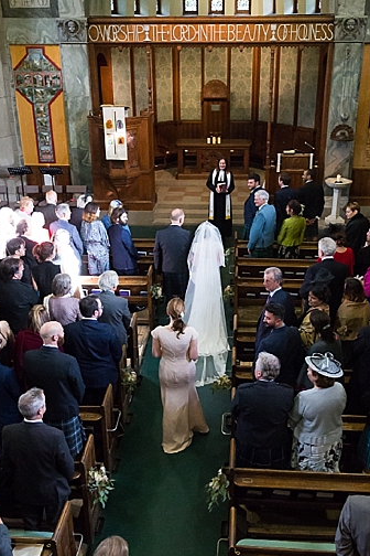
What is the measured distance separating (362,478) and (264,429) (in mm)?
762

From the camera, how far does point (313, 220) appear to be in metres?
9.85

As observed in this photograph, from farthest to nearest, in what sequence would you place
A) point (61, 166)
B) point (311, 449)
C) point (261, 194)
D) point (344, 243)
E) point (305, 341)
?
point (61, 166) > point (261, 194) > point (344, 243) > point (305, 341) > point (311, 449)

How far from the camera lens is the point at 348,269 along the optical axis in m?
6.66

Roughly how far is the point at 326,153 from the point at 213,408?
297 inches

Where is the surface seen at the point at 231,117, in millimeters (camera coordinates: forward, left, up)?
(17094, -1319, 4502)

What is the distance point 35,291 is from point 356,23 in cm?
889

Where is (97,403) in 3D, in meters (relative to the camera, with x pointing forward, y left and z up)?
(5.71, 0.82, -1.18)

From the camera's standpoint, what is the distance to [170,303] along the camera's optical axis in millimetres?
5490

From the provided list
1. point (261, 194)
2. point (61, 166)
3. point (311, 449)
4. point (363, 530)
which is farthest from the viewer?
point (61, 166)

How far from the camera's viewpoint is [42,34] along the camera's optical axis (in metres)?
12.1

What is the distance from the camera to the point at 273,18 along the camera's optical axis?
38.6 feet

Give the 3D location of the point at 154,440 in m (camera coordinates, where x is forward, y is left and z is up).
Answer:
(6.24, 0.31, -1.68)

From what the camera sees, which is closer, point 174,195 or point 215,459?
point 215,459

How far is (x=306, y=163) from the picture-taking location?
12790 mm

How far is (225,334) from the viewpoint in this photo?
7.60 metres

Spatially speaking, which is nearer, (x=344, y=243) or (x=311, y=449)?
(x=311, y=449)

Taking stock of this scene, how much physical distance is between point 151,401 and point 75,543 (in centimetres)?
257

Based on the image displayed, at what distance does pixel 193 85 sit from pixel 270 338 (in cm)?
1339

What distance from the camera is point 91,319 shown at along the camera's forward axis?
5.25 m

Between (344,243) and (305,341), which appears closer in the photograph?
(305,341)

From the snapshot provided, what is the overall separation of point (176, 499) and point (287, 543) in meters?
1.63

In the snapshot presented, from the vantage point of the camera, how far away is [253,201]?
900cm
